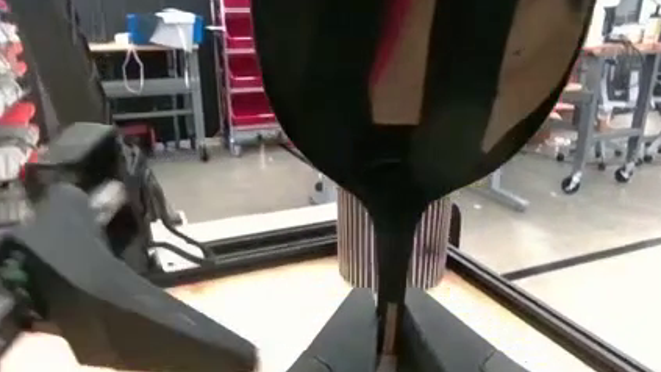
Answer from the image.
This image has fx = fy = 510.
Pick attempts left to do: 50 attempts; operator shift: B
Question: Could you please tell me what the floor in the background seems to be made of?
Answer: The floor seems to be made of smooth, polished concrete.

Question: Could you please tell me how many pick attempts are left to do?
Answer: 50 attempts

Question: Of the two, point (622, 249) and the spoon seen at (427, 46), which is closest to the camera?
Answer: the spoon seen at (427, 46)

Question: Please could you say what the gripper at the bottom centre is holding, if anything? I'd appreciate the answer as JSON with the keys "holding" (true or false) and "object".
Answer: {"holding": true, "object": "a glossy black spoon-like utensil"}

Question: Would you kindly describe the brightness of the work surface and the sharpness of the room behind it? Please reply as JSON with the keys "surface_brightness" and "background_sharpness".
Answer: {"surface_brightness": "very bright, partly washed out", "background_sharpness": "somewhat blurry"}

